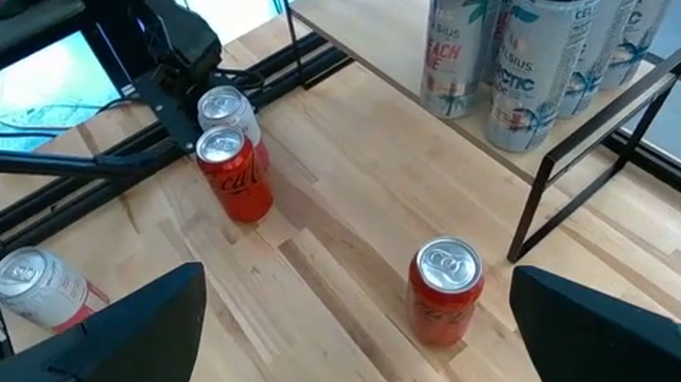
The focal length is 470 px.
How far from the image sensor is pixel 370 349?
0.485 metres

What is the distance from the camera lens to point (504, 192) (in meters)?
0.585

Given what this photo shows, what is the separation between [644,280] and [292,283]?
38.1 centimetres

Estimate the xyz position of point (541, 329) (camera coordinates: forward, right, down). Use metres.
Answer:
(0.095, 0.041, 0.028)

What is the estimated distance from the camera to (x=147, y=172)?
65.8 cm

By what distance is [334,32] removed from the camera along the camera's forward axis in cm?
57.2

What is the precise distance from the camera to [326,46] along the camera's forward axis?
77.8 cm

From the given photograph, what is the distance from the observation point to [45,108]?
85.02 inches

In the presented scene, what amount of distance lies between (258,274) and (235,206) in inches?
3.40

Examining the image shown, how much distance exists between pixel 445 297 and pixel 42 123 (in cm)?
228.7

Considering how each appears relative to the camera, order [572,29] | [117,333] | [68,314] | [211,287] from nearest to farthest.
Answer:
[117,333] < [572,29] < [68,314] < [211,287]

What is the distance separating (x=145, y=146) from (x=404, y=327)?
0.465 meters

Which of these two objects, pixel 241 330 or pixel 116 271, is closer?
pixel 241 330

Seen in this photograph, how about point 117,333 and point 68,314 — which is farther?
point 68,314

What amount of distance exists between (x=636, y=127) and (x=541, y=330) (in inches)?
21.50

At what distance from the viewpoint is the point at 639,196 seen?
559 mm

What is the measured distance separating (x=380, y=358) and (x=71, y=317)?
12.95 inches

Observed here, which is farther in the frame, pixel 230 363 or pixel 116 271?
pixel 116 271

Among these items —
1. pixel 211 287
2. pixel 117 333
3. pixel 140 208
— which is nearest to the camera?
pixel 117 333

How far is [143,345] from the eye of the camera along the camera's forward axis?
73mm

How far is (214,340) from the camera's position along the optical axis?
0.508 metres

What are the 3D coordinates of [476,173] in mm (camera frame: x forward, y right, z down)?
(606, 175, -22)

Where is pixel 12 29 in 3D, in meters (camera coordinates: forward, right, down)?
(0.828, -0.597, -0.294)
